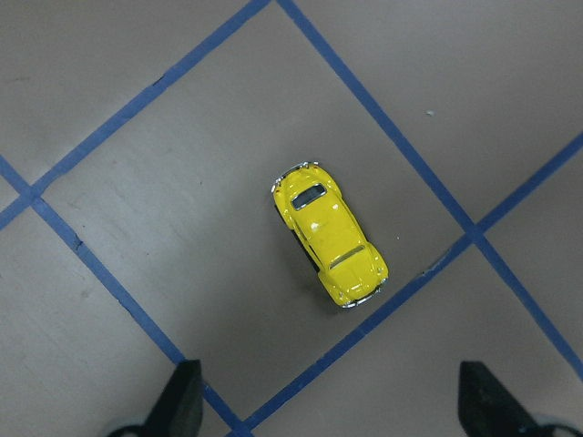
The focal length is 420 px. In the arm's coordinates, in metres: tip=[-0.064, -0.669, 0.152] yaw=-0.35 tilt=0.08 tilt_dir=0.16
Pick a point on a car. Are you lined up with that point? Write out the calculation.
Car: at (351, 268)
Going straight down, the gripper lands at: (296, 283)
Error right in the image ≈ 0.039 m
Error up in the image ≈ 0.013 m
Image right, in the arm's axes = (cos(yaw), sin(yaw)) = (cos(-0.35), sin(-0.35)) = (0.939, -0.343)
Image up, in the arm's axes = (-sin(yaw), cos(yaw)) = (0.343, 0.939)
Move = error right × image right + error up × image up = 0.039 × (0.939, -0.343) + 0.013 × (0.343, 0.939) = (0.041, -0.001) m
Target = tip + move = (-0.064, -0.669) + (0.041, -0.001) = (-0.023, -0.670) m
Length of the move = √(0.041² + (-0.001)²) = 0.041 m
Lined up (within 0.02 m)? 0.041 ≥ 0.02, so no
